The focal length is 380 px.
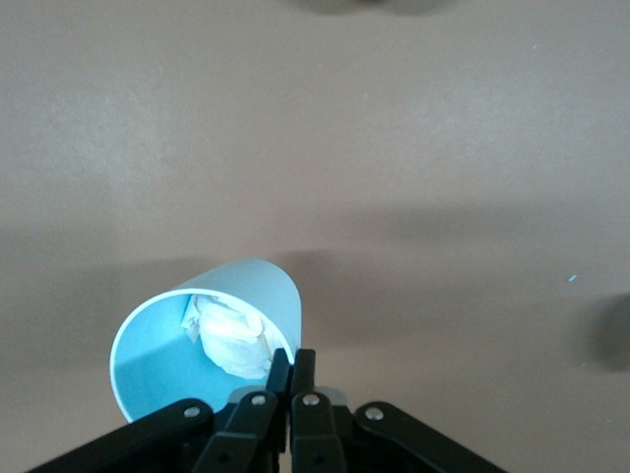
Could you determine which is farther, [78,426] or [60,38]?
[78,426]

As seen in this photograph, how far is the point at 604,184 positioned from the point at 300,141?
26.8 cm

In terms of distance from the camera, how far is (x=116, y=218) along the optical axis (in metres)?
0.287

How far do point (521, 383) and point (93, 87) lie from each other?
43.6cm

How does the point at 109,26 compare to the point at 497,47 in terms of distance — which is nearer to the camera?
the point at 109,26

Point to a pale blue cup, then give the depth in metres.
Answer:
(162, 360), 0.185 metres

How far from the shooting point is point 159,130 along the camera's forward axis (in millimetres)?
281

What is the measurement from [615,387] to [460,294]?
0.195 m

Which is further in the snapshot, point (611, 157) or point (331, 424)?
point (611, 157)

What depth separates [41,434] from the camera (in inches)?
12.10

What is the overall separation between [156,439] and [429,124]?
28.3 cm

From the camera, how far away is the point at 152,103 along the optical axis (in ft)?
0.908

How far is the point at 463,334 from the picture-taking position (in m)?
0.338

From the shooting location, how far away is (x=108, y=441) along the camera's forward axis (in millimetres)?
98

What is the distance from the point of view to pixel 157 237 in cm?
29.3

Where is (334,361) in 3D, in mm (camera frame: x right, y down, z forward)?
(14, 103, 328)

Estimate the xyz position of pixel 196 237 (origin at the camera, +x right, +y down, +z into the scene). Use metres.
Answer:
(-0.095, -0.002, 0.297)

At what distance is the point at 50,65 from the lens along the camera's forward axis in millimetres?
265
